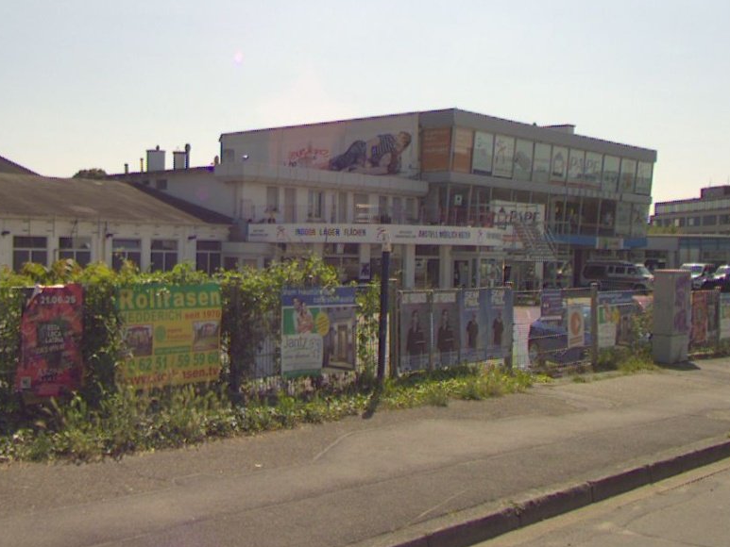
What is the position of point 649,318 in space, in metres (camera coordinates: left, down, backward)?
(-4.36, 0.68, -15.99)

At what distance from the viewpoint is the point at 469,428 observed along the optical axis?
8276 mm

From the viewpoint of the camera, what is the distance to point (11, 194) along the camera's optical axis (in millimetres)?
39163

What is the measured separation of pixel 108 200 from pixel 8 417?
38439 millimetres

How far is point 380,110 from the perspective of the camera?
60484 millimetres

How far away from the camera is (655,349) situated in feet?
52.3

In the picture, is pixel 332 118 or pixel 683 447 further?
pixel 332 118

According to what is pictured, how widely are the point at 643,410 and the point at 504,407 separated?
5.12 feet

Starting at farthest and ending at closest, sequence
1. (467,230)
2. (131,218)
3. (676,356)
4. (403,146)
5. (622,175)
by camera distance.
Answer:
(622,175) → (403,146) → (467,230) → (131,218) → (676,356)

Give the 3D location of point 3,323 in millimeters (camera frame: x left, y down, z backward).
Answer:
(2629, 362, -6527)

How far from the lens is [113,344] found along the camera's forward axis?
703 centimetres

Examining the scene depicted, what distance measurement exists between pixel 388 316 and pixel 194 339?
253 centimetres

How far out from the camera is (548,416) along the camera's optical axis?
9.33 m

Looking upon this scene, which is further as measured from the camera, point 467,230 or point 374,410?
point 467,230

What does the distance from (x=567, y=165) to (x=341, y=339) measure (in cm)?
6193

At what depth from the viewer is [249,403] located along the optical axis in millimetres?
7789

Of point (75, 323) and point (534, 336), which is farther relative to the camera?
point (534, 336)

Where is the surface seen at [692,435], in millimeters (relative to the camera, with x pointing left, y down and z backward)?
(-2871, 1406, -9216)

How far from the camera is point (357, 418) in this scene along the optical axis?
8275 millimetres

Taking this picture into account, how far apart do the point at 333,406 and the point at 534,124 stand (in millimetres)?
58403

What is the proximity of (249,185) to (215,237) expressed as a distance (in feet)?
11.3

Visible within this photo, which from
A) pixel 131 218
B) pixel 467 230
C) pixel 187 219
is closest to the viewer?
pixel 131 218

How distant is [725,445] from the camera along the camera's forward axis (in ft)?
29.3
